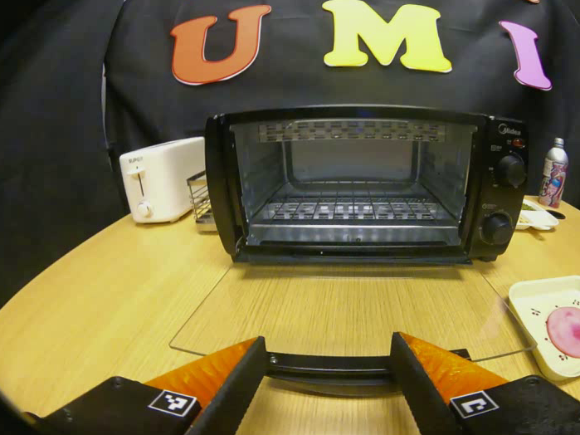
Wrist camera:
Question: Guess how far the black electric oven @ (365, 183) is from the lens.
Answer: The black electric oven @ (365, 183) sits about 0.440 metres away.

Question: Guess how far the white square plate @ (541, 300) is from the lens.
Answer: The white square plate @ (541, 300) sits about 0.158 metres away.

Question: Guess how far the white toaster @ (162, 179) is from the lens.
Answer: The white toaster @ (162, 179) sits about 0.419 metres away.

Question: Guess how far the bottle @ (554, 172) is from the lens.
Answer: The bottle @ (554, 172) sits about 0.326 metres away.

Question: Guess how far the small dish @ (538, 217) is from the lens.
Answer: The small dish @ (538, 217) sits about 0.294 metres away.

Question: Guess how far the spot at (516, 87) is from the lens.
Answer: The spot at (516, 87) sits about 0.425 metres away.

